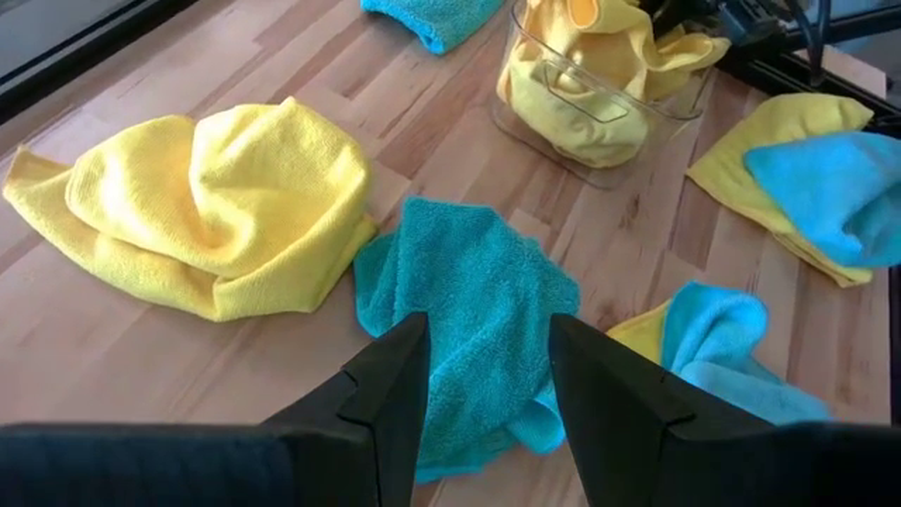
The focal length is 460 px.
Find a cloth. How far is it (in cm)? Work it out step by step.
Pixel: (204, 210)
Edge pixels: (50, 240), (365, 195)
Apparent size = √((365 − 50)² + (240 − 195)²) = 318 px
Physical size ≈ 20.6 cm
Distance = focal length × physical size / apparent size = 460 × 20.6 / 318 = 29.8 cm
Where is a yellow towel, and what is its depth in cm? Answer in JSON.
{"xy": [796, 117], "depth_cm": 49.4}
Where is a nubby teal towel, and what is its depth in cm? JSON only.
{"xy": [442, 21], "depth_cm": 46.1}
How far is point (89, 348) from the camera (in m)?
0.282
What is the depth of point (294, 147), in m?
0.319
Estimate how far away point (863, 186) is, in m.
0.413
